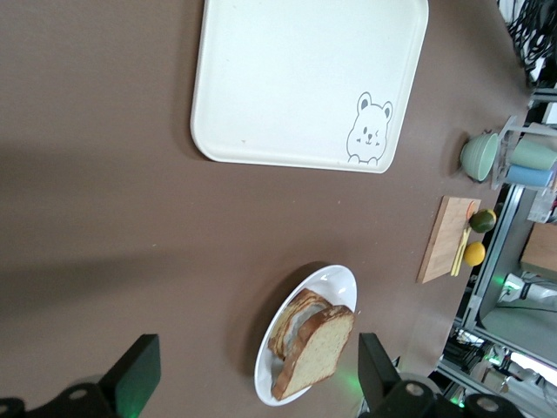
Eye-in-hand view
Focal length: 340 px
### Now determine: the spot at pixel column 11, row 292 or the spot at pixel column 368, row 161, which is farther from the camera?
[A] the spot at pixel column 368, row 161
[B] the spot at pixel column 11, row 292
A

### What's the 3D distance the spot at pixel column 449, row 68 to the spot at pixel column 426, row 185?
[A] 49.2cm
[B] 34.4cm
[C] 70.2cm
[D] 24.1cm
D

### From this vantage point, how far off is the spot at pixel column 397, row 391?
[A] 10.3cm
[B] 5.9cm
A

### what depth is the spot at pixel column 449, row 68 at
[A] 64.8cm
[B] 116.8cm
A

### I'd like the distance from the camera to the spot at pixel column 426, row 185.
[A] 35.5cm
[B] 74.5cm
B

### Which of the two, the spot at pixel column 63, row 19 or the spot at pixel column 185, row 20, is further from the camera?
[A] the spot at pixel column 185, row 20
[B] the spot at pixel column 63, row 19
A

